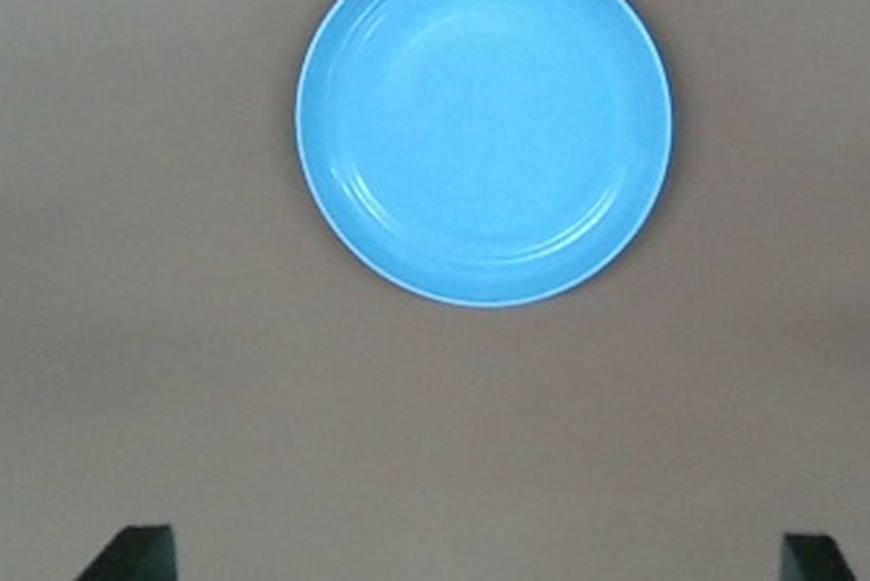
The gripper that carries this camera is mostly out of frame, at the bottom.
lateral delta fingertips to the blue plate at pixel x=481, y=99
Answer in millimeters. No need to be exact. -> left by 26 millimeters
The blue plate at pixel x=481, y=99: how far above or below the gripper axis, as the wrist camera sees it in millimeters? No need to be exact. -> up by 59 millimeters
